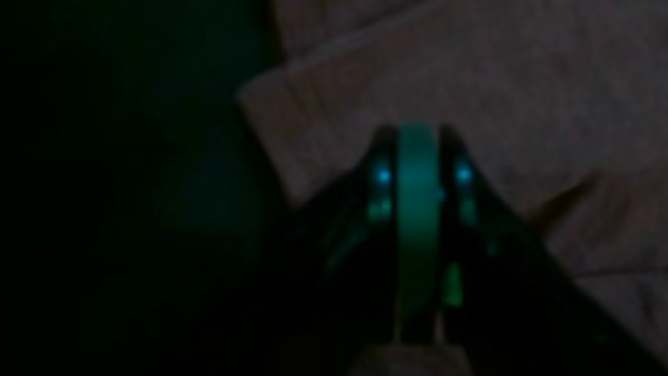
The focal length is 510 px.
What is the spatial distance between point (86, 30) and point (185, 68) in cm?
3.1

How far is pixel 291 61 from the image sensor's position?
0.157m

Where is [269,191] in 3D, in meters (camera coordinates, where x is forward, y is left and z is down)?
(0.171, 0.020, 0.001)

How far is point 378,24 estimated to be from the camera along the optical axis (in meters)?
0.156

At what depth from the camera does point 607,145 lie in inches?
6.12

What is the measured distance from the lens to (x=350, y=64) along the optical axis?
0.154 m

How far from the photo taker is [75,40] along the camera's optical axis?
168 millimetres

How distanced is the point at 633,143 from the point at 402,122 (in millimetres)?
76

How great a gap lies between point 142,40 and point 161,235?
0.062m

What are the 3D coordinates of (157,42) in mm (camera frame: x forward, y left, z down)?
(166, 53, -44)

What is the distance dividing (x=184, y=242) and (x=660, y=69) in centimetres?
16.5

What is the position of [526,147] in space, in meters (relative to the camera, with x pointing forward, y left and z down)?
(0.158, -0.062, -0.013)

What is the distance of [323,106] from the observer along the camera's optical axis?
157 mm

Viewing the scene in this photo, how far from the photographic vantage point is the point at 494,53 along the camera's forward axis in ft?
0.505

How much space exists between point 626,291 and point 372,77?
115mm

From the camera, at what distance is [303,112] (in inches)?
6.14

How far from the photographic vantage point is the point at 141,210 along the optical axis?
0.176 metres
